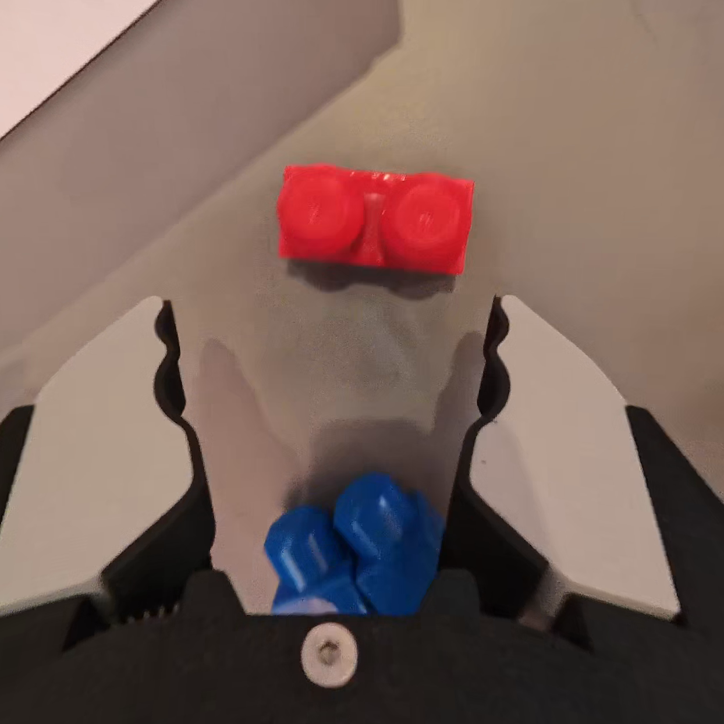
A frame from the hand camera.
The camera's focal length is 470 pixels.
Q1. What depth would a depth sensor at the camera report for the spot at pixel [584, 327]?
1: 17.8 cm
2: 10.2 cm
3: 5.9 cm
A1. 1

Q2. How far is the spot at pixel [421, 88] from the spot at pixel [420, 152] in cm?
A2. 2.2 cm

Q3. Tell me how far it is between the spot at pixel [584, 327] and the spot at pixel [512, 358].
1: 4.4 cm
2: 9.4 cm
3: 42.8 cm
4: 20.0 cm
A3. 2

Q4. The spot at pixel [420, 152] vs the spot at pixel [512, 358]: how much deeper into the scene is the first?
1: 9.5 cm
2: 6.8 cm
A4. 2

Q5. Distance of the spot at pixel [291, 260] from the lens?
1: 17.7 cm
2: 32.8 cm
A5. 1

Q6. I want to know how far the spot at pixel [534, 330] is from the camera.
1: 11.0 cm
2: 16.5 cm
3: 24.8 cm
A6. 1

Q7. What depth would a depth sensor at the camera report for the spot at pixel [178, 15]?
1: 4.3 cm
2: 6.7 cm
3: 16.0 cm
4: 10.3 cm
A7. 3

